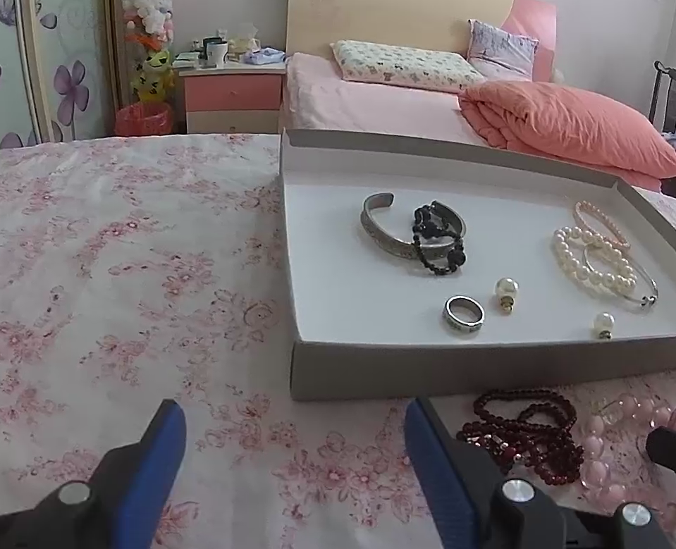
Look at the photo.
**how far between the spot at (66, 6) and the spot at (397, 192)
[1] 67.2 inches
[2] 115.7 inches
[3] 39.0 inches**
1

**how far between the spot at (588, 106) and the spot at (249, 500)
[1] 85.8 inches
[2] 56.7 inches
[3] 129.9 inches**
2

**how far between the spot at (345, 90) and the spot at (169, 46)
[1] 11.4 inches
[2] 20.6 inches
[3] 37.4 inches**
3

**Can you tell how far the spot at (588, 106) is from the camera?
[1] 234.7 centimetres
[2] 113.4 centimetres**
2

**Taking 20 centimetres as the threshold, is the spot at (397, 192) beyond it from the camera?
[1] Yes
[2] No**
1

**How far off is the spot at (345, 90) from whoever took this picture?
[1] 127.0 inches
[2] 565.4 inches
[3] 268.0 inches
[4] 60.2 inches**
4

